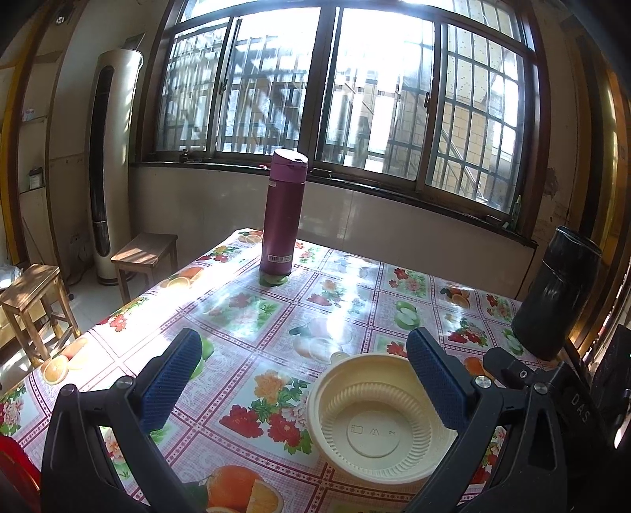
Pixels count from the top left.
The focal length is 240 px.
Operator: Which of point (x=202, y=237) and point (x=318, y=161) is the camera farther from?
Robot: point (x=202, y=237)
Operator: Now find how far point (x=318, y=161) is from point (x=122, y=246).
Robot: 5 feet
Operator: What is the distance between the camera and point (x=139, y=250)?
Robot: 3 feet
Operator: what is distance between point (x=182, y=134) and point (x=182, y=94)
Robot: 1 foot
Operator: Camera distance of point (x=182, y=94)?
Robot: 4 feet
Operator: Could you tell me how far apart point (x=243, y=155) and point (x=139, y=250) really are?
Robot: 3 feet
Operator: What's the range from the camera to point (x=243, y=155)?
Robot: 4 feet
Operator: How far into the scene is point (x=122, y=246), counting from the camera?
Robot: 5 feet
